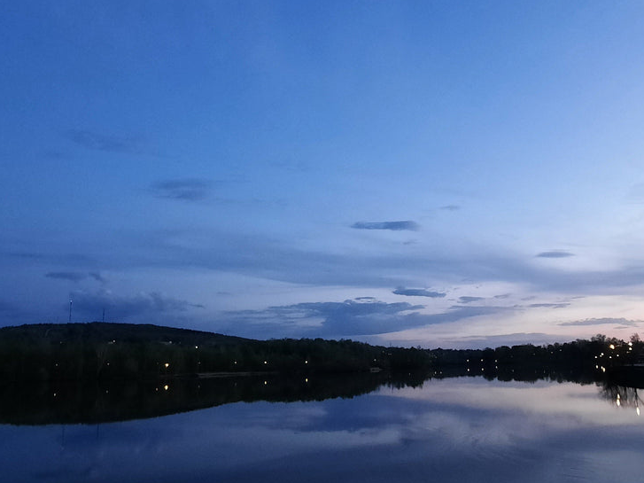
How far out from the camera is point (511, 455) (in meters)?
22.3

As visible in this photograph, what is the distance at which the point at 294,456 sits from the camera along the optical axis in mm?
24104

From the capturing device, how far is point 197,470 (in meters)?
21.7

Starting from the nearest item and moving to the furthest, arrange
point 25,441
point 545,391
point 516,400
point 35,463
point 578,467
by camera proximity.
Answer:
point 578,467
point 35,463
point 25,441
point 516,400
point 545,391

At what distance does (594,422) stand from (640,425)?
9.04 feet

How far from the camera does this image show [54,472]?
72.8 feet

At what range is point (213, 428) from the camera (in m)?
34.7

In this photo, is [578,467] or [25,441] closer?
[578,467]

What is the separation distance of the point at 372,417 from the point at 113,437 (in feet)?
48.5

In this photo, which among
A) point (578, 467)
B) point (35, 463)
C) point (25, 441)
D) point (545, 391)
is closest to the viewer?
point (578, 467)

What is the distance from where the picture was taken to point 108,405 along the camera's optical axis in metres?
53.6

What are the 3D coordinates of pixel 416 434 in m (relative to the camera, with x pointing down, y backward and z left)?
(8.83, -29.66, -4.36)

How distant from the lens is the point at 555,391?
5970 cm

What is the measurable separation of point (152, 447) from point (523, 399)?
3194 centimetres

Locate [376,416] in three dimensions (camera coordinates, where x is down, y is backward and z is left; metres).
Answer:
(10.73, -40.02, -3.42)

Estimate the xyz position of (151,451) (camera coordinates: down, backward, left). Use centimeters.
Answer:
(852, -2672, 684)

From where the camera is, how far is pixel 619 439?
25642 mm

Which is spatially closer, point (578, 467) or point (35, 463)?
point (578, 467)

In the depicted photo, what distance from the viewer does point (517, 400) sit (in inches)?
1934

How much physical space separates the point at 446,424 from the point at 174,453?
14.5m

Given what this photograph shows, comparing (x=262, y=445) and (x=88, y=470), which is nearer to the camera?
(x=88, y=470)

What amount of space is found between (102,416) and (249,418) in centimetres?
1085

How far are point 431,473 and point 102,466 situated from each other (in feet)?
38.2
